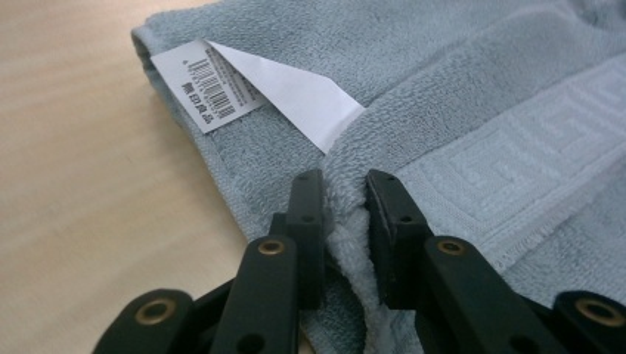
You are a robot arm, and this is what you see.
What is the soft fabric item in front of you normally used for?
It is a towel, normally used for drying hands, the body or other wet things.
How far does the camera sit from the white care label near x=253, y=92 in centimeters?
Around 13.7 centimeters.
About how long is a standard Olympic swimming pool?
An Olympic swimming pool is 50 metres long.
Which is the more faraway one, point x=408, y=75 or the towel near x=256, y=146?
Point x=408, y=75.
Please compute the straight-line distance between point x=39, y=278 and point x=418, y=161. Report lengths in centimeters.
Around 13.9 centimeters.
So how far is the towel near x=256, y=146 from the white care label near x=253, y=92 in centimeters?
Around 3.0 centimeters.
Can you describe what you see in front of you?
I see a blue-grey terry towel with a woven geometric border lying on a light wood-look surface. A white label with a barcode sticks out near one corner. My two black gripper fingers are on either side of a fold in the fabric.
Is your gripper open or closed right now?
It is mostly closed, with a fold of fabric between its two fingers.
